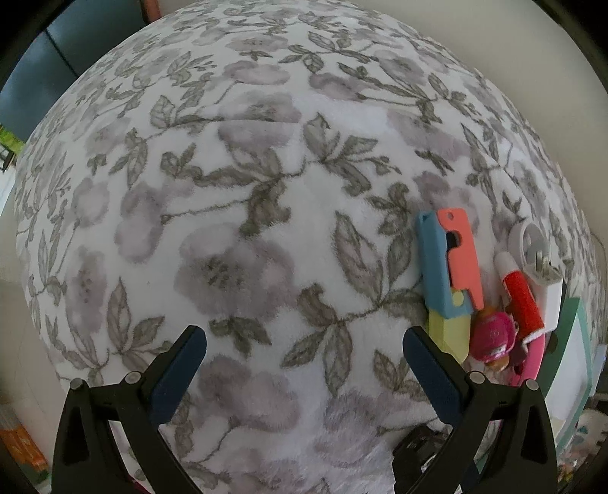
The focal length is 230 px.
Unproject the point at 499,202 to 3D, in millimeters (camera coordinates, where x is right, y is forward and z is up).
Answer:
(185, 156, 55)

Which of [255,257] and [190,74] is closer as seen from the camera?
[255,257]

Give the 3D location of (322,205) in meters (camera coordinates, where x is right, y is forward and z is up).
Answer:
(0.012, 0.145, 0.035)

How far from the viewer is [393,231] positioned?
14.5 cm

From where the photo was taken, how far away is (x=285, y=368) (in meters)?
0.128

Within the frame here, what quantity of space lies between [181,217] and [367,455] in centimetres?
21.2

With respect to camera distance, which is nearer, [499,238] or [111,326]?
[111,326]

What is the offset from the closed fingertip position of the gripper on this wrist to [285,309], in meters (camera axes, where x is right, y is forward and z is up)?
(-0.010, 0.003, 0.007)

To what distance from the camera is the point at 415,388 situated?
0.130m

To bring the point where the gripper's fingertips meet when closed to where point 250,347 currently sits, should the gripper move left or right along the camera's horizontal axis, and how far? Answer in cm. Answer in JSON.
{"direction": "left", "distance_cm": 3.1}

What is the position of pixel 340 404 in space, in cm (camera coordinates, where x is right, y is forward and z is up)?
(2.4, 12.6, -9.0)

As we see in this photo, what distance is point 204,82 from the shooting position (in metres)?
0.163

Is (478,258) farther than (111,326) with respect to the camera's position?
Yes

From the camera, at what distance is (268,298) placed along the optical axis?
0.441ft

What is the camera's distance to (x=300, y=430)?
0.121 m

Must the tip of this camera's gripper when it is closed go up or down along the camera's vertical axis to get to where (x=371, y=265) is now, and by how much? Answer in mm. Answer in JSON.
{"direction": "up", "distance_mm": 32}

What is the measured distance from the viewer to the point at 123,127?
152 mm

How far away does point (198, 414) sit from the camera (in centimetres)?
11.8

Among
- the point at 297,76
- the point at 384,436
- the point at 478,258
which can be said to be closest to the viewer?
the point at 384,436

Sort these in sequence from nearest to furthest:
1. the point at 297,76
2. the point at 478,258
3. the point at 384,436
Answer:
the point at 384,436 → the point at 478,258 → the point at 297,76

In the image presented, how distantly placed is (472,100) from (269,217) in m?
0.299

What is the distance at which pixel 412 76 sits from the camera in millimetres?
180

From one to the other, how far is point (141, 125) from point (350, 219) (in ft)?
0.681

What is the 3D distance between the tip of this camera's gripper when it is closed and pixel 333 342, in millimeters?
23

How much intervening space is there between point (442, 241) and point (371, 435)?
137mm

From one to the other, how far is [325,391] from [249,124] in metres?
0.194
